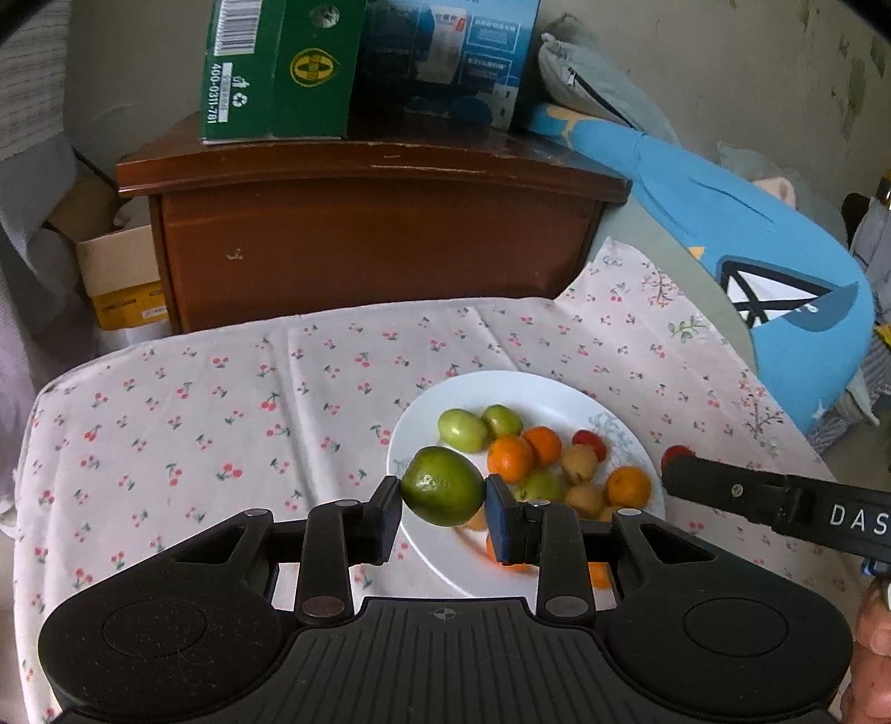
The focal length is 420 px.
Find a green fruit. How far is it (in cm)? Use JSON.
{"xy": [444, 488], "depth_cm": 14.0}
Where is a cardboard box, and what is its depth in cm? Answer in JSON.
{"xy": [279, 66], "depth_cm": 20.9}
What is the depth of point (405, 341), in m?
0.370
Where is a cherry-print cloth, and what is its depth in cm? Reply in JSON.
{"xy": [156, 441], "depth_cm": 24.4}
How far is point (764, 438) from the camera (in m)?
0.287
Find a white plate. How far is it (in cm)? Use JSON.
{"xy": [543, 400], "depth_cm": 33.6}
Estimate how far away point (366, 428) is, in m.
0.294
